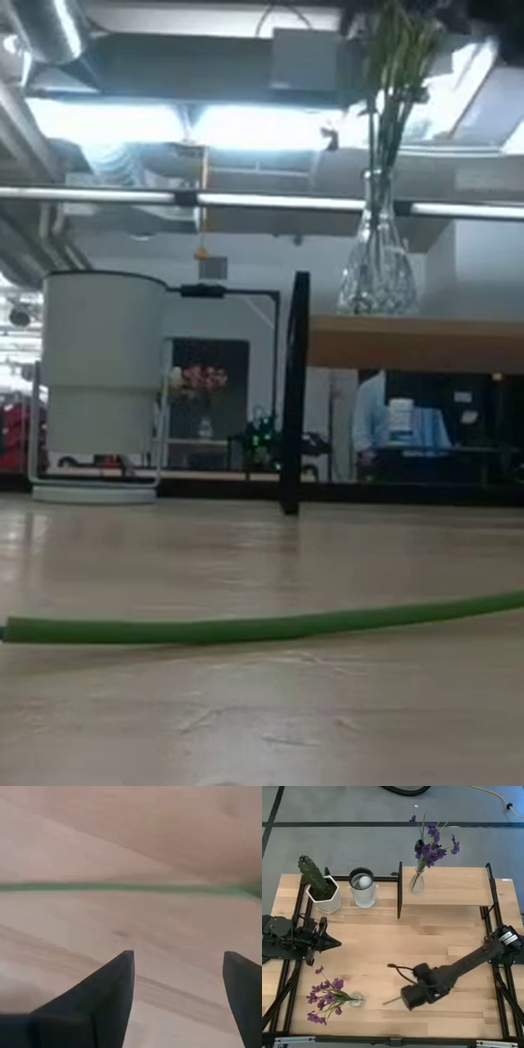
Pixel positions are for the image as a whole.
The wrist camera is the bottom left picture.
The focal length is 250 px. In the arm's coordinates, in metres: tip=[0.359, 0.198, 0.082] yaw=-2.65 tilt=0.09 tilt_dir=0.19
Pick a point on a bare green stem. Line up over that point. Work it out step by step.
Bare green stem: pixel (124, 888)
Spot straight below the gripper: (177, 902)
Offset right in the picture ≈ -0.041 m
Offset up in the picture ≈ 0.011 m
Picture right, in the arm's axes = (cos(yaw), sin(yaw)) = (cos(-2.65), sin(-2.65)) = (-0.882, -0.472)
Picture up, in the arm's axes = (-sin(yaw), cos(yaw)) = (0.472, -0.882)
Move = offset right × picture right + offset up × picture up = -0.041 × (-0.882, -0.472) + 0.011 × (0.472, -0.882) = (0.041, 0.010) m
Goal = tip + move = (0.359, 0.198) + (0.041, 0.010) = (0.400, 0.208) m
Distance to move = √(0.041² + 0.010²) = 0.042 m
Lined up before moving (within 0.02 m)? 0.042 ≥ 0.02, so no
